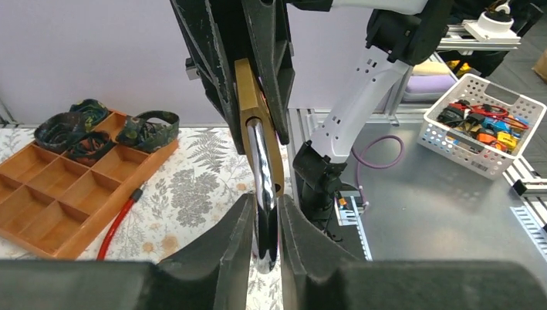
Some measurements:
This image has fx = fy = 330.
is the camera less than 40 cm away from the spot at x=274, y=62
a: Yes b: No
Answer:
a
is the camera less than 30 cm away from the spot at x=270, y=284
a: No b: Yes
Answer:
a
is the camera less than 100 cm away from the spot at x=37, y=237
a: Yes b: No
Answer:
a
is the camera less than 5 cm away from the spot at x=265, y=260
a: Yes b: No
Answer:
b
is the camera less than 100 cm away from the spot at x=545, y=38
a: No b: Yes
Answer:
a
